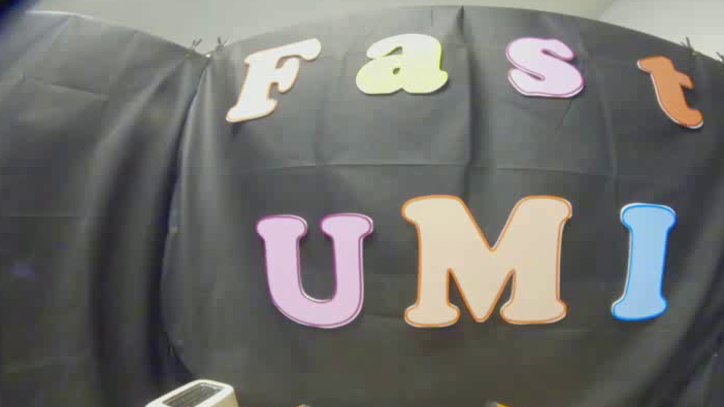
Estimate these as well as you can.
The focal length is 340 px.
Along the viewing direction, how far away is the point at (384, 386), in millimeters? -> 657 mm
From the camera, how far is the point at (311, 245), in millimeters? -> 765 mm
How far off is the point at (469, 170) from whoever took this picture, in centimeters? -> 68 cm
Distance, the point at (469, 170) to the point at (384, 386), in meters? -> 0.59 m
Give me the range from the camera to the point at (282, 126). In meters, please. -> 0.87 m
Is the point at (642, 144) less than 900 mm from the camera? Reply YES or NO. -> YES
